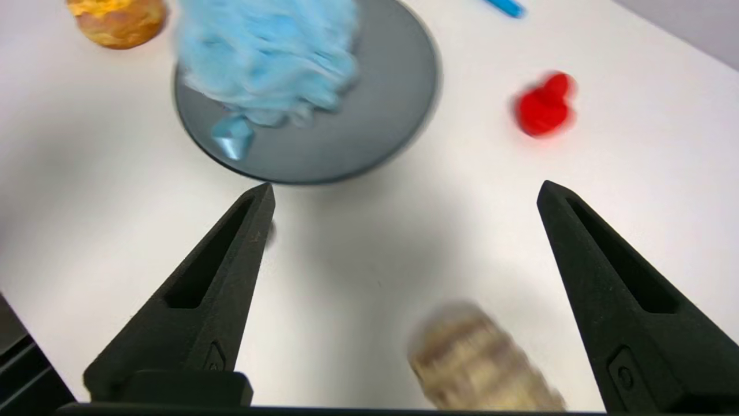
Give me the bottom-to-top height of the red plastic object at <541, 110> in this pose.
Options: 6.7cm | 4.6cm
4.6cm
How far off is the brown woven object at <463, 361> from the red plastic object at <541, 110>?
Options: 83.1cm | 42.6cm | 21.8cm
21.8cm
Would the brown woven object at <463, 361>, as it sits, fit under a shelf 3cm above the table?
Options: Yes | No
No
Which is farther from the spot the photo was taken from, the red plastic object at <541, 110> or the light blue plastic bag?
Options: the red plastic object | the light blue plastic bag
the red plastic object
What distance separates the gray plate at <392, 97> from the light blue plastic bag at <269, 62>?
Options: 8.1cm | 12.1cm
12.1cm
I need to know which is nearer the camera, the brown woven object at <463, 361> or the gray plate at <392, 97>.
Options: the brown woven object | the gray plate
the brown woven object
